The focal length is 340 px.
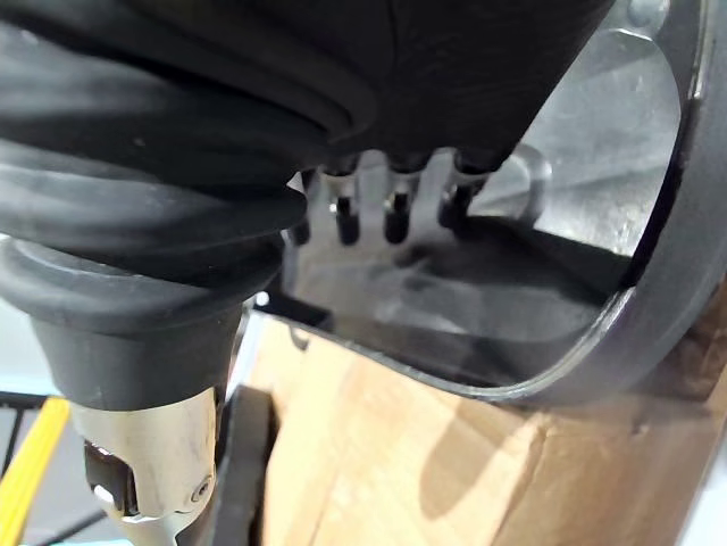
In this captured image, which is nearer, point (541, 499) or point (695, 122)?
point (695, 122)

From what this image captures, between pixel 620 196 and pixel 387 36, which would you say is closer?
pixel 387 36

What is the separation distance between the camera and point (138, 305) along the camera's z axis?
0.181 ft

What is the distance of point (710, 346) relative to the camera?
9.6 cm

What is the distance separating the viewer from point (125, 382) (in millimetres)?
64

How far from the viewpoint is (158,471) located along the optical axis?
0.260 ft

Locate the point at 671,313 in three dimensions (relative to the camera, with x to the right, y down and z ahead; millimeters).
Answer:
(76, 6, 83)

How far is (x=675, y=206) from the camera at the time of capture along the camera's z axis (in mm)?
79

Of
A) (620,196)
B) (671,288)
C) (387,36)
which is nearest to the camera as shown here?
(387,36)

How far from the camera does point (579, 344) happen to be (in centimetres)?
8.9

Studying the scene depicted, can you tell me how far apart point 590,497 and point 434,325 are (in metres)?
0.068

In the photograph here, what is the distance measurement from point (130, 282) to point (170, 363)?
0.019 m

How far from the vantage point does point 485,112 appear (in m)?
0.073

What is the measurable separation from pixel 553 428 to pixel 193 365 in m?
0.099

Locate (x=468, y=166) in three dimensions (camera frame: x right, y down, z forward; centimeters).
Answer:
(3.3, -3.5, 10.2)

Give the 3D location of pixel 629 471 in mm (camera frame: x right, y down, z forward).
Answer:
(81, 54, 101)

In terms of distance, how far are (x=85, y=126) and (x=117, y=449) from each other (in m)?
0.065

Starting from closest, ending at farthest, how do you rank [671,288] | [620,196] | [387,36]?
[387,36]
[671,288]
[620,196]

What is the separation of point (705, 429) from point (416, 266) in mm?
106

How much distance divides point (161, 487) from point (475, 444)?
0.094 metres

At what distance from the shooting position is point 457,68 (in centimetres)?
6.0

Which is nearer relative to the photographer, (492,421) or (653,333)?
(653,333)

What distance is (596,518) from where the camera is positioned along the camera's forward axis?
101 mm
